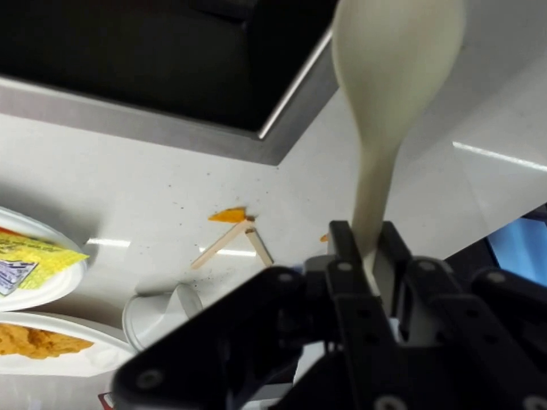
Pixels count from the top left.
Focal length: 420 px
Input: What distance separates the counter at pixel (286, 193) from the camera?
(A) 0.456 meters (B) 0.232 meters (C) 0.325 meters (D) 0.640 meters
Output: (B) 0.232 meters
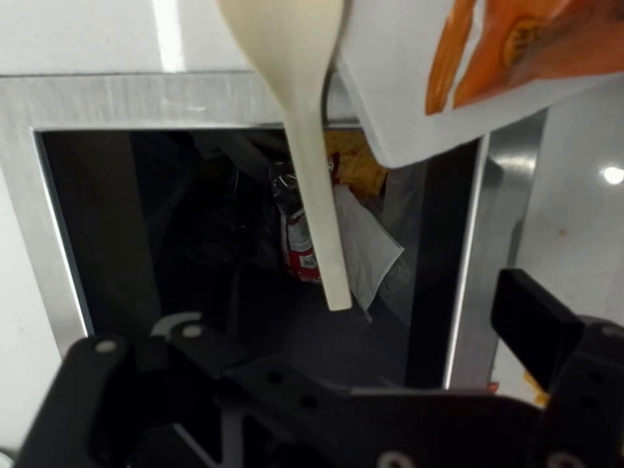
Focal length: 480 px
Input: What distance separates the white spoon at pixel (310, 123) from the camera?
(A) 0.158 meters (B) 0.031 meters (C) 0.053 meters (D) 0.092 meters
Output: (A) 0.158 meters
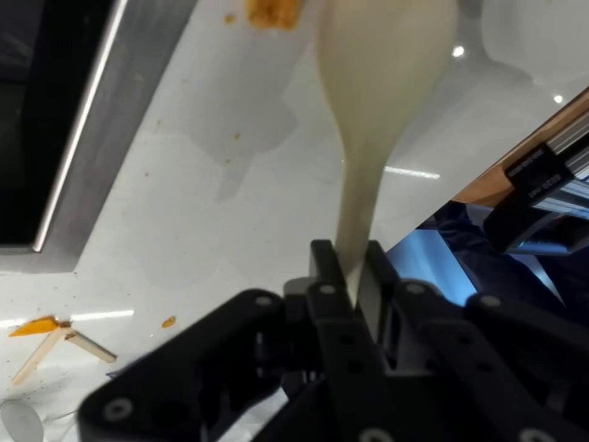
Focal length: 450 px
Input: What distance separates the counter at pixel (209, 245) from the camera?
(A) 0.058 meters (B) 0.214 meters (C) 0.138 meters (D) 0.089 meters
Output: (B) 0.214 meters
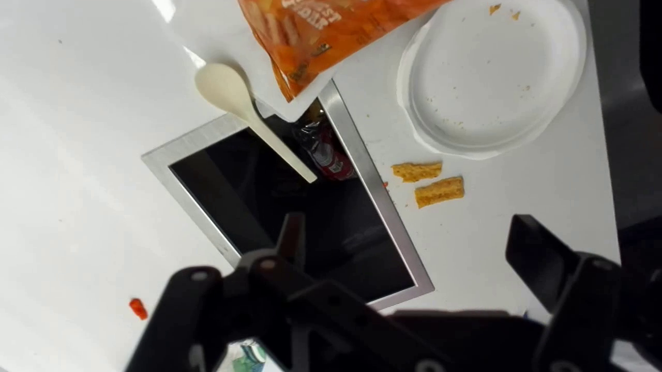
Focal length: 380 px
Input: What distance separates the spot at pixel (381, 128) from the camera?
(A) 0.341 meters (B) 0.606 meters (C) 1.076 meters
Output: (A) 0.341 meters
